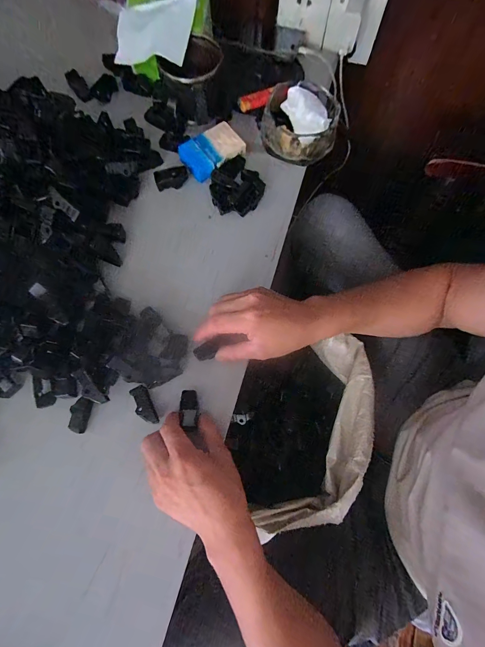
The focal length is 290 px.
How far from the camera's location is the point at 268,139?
50.6cm

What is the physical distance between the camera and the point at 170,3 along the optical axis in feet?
1.630

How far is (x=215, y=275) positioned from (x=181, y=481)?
0.930 ft

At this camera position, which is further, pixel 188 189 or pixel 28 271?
pixel 188 189

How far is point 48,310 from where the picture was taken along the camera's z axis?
0.363 meters

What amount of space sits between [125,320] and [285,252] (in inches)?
10.62

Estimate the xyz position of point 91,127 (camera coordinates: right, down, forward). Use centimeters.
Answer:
(-21.7, -26.6, 46.3)

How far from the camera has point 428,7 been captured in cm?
55.0

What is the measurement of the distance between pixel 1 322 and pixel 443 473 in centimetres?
54.0

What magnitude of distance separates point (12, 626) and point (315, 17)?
989 millimetres

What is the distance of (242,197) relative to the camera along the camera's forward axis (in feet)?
1.555

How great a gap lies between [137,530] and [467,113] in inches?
37.75

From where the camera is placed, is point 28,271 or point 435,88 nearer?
point 28,271

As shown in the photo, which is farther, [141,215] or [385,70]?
[385,70]

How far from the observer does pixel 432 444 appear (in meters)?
0.336

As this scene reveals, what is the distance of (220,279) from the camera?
44.0cm

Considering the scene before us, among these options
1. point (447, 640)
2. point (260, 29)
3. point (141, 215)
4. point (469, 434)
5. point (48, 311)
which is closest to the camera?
point (447, 640)

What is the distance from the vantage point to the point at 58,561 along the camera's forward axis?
13.20 inches

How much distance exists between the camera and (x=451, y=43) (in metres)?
0.574

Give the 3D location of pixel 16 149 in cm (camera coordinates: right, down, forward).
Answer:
(-28.5, -20.7, 39.9)

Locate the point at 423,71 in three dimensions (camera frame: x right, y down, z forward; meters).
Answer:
(0.324, -0.435, 0.620)

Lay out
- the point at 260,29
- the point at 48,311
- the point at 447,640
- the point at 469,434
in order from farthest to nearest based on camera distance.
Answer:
the point at 260,29
the point at 48,311
the point at 469,434
the point at 447,640

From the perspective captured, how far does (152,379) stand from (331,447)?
27.3cm
